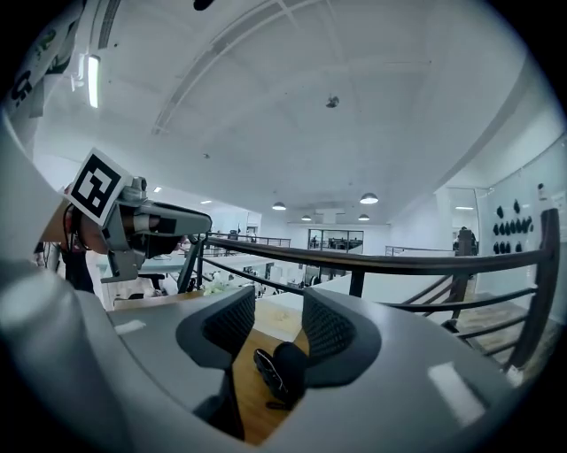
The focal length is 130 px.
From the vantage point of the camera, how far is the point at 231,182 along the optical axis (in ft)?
14.17

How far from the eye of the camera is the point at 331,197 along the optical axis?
16.070 feet

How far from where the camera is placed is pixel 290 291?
0.70 meters

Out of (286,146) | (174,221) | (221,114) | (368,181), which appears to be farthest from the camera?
(368,181)

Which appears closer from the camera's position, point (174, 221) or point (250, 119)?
point (174, 221)

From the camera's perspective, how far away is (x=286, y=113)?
7.322 ft

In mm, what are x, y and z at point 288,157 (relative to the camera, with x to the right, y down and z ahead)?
(184, -1766, 3396)

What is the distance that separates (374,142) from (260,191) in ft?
13.16

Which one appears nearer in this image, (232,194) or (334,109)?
(334,109)

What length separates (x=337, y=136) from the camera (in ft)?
8.35

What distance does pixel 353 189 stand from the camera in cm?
420.2

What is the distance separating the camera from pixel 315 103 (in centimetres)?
194.5

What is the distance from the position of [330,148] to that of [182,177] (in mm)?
4021

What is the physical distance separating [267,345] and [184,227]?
0.42m

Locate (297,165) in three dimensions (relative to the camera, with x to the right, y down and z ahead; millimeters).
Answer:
(447, -1644, 3638)

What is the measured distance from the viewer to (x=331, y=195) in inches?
186.27

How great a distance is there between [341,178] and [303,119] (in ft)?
7.10
